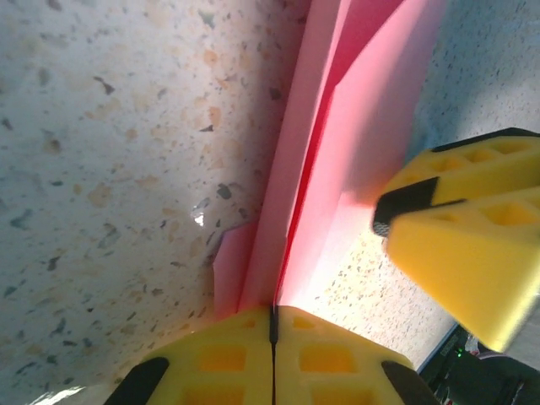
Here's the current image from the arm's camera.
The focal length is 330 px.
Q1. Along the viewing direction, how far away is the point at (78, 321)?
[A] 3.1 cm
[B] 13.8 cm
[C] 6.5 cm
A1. [C]

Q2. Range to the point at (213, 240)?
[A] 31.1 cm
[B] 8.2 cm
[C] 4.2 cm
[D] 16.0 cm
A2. [B]

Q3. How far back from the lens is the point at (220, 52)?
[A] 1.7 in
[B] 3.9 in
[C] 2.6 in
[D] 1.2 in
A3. [C]

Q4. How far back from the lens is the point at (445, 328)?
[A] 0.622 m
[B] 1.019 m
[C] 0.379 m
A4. [C]

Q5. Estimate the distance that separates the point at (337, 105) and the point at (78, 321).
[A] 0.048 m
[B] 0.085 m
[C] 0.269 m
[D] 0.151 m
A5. [B]

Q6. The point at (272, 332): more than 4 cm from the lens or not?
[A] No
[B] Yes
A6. [B]

